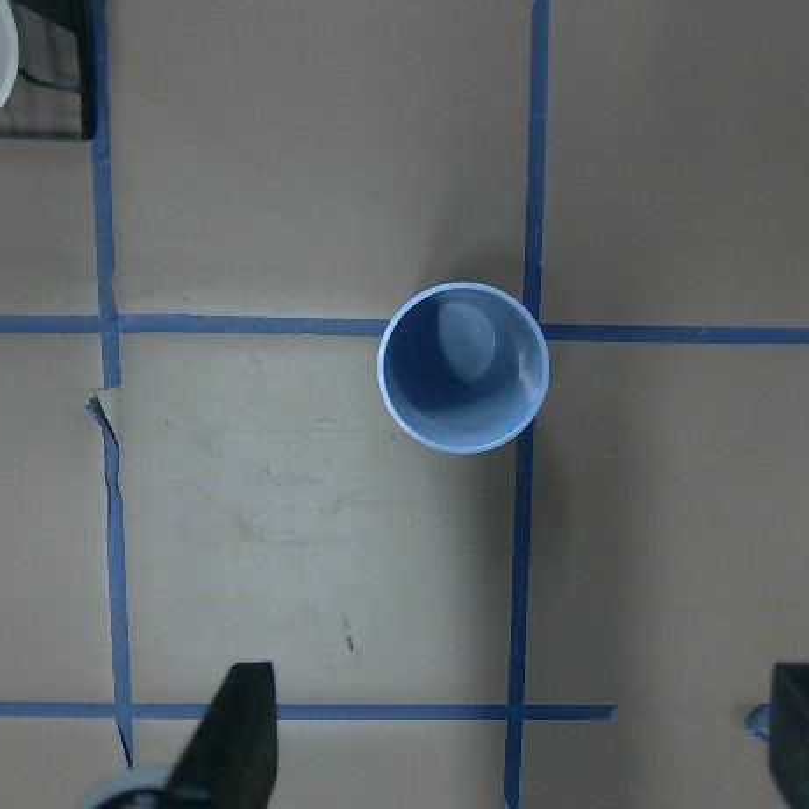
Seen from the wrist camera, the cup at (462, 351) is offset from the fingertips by 1.0cm left.
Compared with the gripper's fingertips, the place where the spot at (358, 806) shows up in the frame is lower.
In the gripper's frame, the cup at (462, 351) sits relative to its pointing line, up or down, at 4.4cm up.
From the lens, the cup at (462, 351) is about 47.5cm away.
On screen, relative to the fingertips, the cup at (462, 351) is higher.
